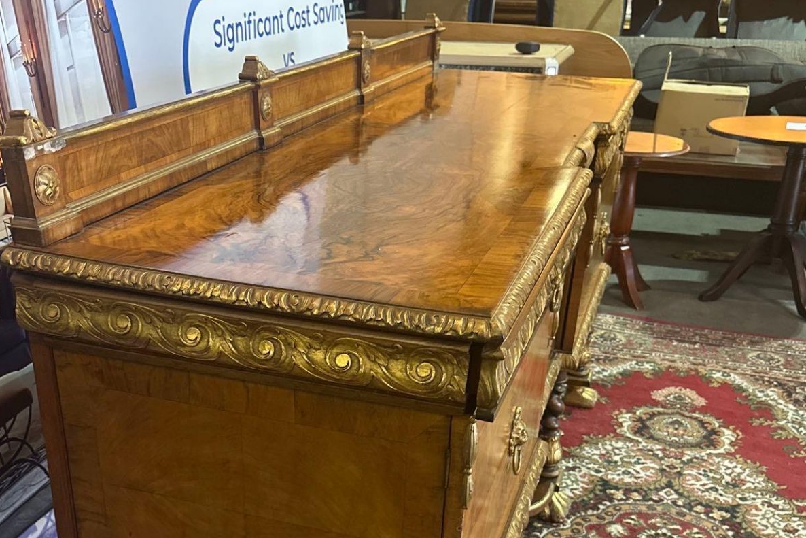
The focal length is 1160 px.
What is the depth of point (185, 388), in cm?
145.5
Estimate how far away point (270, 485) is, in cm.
147.5
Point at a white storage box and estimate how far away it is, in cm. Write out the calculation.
Position in the image: (700, 113)
Edge pixels: (658, 108), (744, 113)
Size in the image = √((744 − 658)² + (113 − 108)²) = 86 px
True size ≈ 36.9 cm
Depth = focal length × true size ÷ size in the image = 1160 × 36.9 ÷ 86 = 497.7 cm
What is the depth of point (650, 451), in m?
3.130
